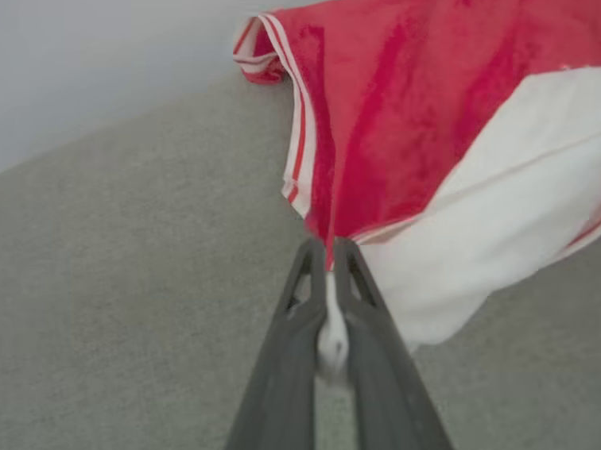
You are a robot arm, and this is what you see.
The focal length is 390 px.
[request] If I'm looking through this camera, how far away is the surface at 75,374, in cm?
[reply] About 23.2 centimeters
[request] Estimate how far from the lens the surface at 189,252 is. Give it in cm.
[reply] About 24.0 centimeters
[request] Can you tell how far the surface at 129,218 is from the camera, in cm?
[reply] About 25.9 centimeters
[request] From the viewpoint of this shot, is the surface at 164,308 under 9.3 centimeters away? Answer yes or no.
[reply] No
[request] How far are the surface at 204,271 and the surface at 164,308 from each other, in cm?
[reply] About 3.0 centimeters
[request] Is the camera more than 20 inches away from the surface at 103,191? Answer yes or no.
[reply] No
